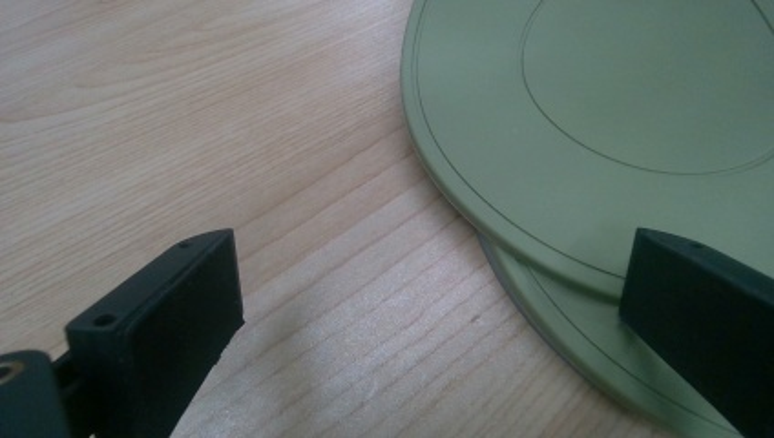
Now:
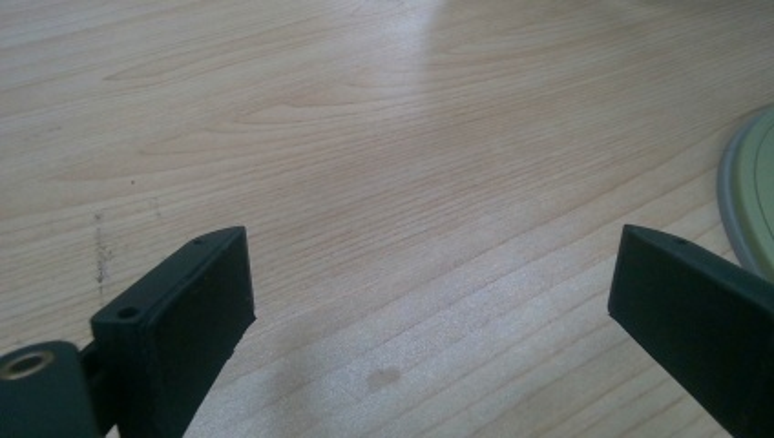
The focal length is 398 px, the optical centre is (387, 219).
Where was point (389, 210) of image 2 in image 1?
[94, 229]
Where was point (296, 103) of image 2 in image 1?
[12, 117]
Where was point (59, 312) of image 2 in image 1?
out of view
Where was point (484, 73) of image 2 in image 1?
[235, 48]
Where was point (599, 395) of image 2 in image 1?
[287, 409]
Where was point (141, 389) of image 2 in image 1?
on the gripper
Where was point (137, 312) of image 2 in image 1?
on the gripper
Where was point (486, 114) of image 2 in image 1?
[226, 95]
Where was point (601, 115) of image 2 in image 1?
[357, 75]
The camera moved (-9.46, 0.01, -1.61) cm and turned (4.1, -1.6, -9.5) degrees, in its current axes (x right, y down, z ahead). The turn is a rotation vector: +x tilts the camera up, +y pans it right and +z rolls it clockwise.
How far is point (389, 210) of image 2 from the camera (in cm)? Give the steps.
Same point in image 1: (94, 229)
Lens distortion: small
Corrected for the turn = (94, 229) rotated by (-4.1, 1.6, 9.5) degrees = (111, 210)
Parallax in x = 111 - 389 = -278 px
Pixels from centre = 111 - 387 = -276 px
Depth = (focal length * move right - pixels from centre * move ahead) / parallax = (398 * (-9.46) - (-276) * (-1.61)) / (-278) = (-3765.08 - 444.36) / (-278) = -4209.44 / (-278) = 15.1 cm
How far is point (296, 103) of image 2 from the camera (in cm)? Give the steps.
Same point in image 1: (12, 117)
Lens distortion: small
Corrected for the turn = (12, 117) rotated by (-4.1, 1.6, 9.5) degrees = (58, 92)
Parallax in x = 58 - 296 = -238 px
Pixels from centre = 58 - 387 = -329 px
Depth = (focal length * move right - pixels from centre * move ahead) / parallax = (398 * (-9.46) - (-329) * (-1.61)) / (-238) = (-3765.08 - 529.69) / (-238) = -4294.77 / (-238) = 18.0 cm
